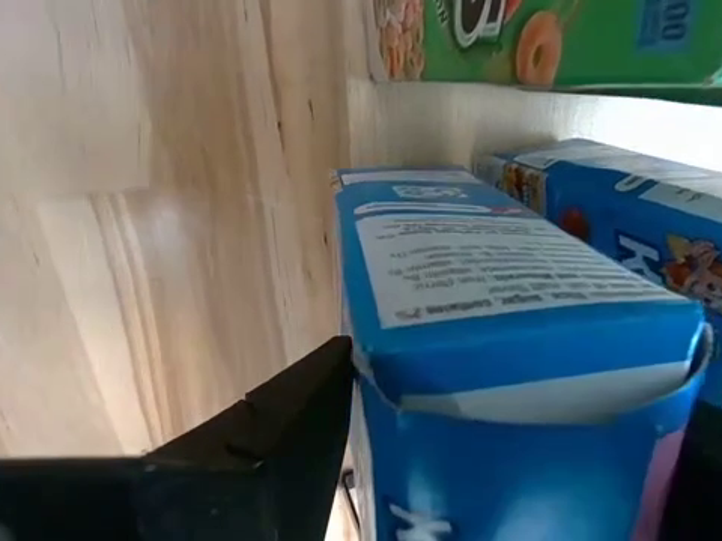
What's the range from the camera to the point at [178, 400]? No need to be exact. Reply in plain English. The depth of the point at [178, 400] is 219 millimeters.
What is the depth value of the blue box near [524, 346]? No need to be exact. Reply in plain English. In camera coordinates, the blue box near [524, 346] has a depth of 58 millimeters.
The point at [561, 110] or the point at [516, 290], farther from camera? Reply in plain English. Of the point at [561, 110] and the point at [516, 290], the camera is farther from the point at [561, 110].
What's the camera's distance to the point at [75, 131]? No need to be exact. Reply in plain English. The z-distance from the camera to the point at [75, 131] is 178 millimeters.
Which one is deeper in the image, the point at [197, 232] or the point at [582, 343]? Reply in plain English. Of the two, the point at [582, 343] and the point at [197, 232], the farther is the point at [197, 232].
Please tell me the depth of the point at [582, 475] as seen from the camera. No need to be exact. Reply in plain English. The point at [582, 475] lies at roughly 60 millimeters from the camera.
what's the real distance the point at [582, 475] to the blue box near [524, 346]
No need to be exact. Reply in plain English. distance from the point at [582, 475] to the blue box near [524, 346] is roughly 19 millimeters
